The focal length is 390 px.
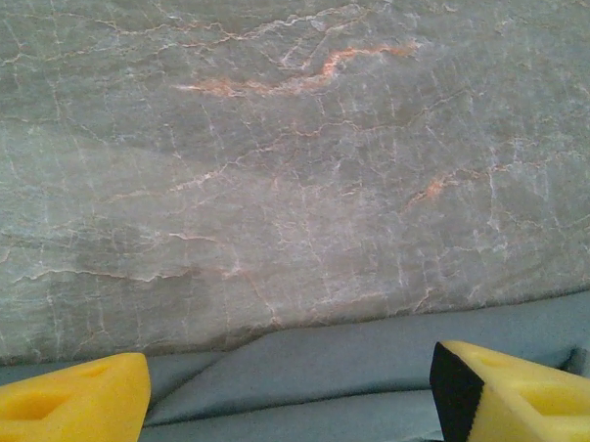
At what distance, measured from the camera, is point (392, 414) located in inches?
9.09

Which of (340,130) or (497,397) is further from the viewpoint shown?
(340,130)

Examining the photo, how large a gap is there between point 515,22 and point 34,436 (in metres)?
0.407

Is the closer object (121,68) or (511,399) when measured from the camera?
(511,399)

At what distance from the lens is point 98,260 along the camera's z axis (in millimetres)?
181

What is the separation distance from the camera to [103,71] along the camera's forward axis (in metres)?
0.185

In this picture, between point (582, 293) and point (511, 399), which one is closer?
point (511, 399)

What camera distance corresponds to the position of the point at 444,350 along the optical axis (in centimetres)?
8.7

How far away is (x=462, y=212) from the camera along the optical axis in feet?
0.948

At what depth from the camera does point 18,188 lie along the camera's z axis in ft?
0.551

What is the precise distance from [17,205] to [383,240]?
8.01 inches

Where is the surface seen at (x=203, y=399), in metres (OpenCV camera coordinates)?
(-0.045, 0.087, 0.186)

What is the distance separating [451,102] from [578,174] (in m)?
0.165

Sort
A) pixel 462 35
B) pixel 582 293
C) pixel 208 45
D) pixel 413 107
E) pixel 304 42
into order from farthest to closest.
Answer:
pixel 582 293, pixel 462 35, pixel 413 107, pixel 304 42, pixel 208 45

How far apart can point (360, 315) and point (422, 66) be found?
0.599 feet

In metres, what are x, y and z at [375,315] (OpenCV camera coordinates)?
(0.052, 0.061, 0.250)

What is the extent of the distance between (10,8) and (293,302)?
0.201 metres

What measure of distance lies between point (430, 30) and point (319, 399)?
0.265m

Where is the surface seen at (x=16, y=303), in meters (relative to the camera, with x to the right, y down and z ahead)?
(-0.124, 0.037, 0.166)

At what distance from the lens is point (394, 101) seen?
26.6cm

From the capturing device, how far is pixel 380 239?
10.02 inches

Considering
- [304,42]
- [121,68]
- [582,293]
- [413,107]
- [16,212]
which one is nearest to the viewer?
[16,212]

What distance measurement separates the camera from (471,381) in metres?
0.076
